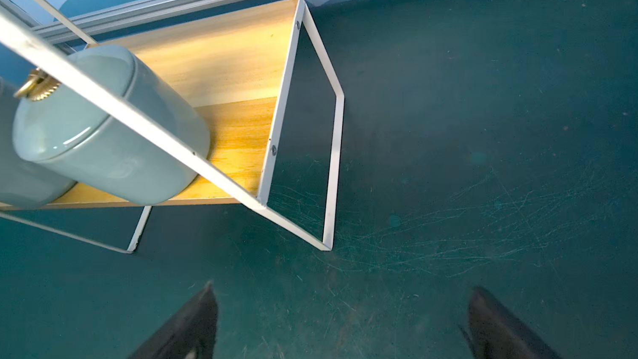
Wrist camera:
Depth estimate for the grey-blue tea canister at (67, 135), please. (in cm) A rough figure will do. 15
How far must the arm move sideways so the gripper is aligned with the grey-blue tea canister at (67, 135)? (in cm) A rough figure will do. left 14
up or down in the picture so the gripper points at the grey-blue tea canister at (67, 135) up
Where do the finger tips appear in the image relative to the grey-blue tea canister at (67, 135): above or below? below
